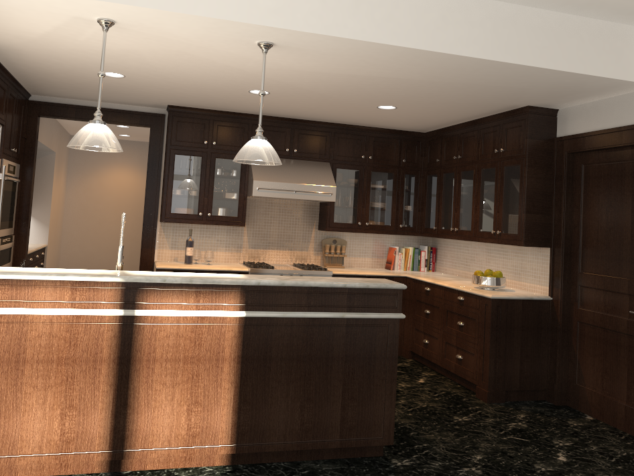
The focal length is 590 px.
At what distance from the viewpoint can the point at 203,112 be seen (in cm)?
633

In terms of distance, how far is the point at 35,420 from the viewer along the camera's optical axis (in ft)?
10.6

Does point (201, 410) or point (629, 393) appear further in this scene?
point (629, 393)

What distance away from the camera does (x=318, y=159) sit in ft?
22.1

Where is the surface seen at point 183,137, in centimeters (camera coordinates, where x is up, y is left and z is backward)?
(108, 143, -630)

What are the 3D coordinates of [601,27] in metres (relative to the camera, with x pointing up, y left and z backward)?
(1.49, -2.02, -4.08)

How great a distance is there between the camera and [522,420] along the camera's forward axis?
480 centimetres

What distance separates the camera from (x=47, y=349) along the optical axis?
10.6 ft

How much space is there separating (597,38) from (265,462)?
3593mm

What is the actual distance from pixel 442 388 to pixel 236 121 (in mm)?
3451

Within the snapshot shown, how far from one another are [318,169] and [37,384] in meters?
4.03

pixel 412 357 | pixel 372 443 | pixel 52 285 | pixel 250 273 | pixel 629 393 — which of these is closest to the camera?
pixel 52 285

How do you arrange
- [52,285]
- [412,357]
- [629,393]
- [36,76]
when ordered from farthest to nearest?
[412,357] > [36,76] > [629,393] > [52,285]

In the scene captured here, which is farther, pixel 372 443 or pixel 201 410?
pixel 372 443

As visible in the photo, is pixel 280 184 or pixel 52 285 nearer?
pixel 52 285

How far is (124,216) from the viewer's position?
3754 millimetres

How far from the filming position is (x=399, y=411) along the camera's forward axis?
4809 mm

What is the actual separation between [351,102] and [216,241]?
2334 millimetres

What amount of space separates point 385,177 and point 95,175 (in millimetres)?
5181

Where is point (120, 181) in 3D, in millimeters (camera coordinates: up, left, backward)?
(940, 3252, -9749)

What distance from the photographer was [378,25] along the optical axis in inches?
142

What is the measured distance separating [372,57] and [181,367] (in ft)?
7.61

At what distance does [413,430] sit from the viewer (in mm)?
4419
